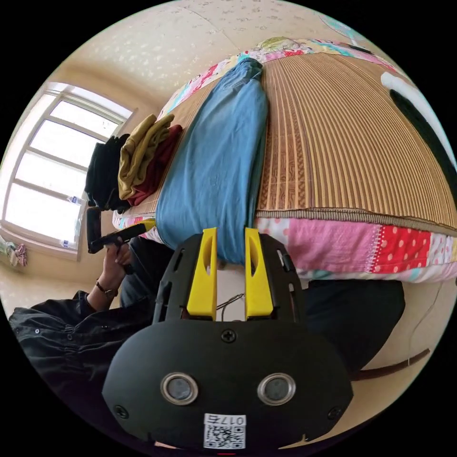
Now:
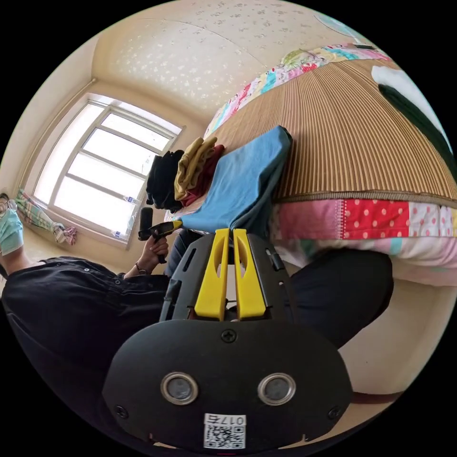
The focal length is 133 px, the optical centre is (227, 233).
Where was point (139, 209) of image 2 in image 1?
[84, 210]
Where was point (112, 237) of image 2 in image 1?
[61, 248]
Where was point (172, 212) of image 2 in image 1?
[120, 213]
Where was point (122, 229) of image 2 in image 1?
[70, 237]
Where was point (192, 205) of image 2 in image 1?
[142, 204]
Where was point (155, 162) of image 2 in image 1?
[95, 150]
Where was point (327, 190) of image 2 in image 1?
[362, 207]
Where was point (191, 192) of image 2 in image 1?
[138, 188]
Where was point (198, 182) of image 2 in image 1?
[148, 174]
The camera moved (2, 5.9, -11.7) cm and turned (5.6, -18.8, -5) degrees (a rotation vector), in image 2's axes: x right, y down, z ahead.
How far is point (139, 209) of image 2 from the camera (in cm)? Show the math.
Same point in image 1: (84, 210)
Lens distortion: too large to triangulate
Depth by eye: about 152.0 cm
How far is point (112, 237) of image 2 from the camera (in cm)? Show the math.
Same point in image 1: (61, 248)
Lens distortion: too large to triangulate
Depth by eye: about 135.3 cm
